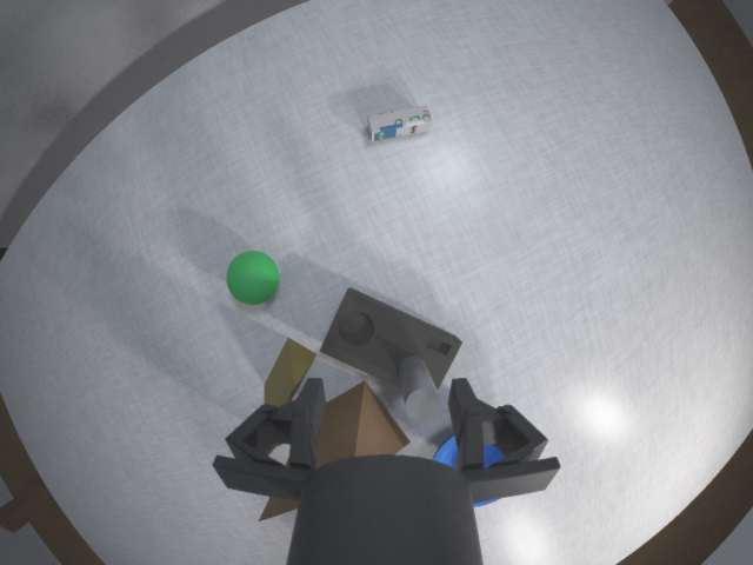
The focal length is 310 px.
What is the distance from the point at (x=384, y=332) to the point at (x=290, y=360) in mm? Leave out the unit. 73
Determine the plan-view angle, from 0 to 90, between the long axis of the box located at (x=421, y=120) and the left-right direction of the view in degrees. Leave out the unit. 13
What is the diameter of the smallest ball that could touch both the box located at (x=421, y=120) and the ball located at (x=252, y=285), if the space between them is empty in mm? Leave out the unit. 126
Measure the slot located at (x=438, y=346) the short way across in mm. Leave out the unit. 8
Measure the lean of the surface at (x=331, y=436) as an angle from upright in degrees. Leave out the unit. 0
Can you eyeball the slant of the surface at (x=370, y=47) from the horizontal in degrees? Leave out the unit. 0
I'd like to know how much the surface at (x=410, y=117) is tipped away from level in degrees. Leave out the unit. 0
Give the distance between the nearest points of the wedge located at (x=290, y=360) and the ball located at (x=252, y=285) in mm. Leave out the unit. 38
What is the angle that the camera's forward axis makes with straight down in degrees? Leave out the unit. 3
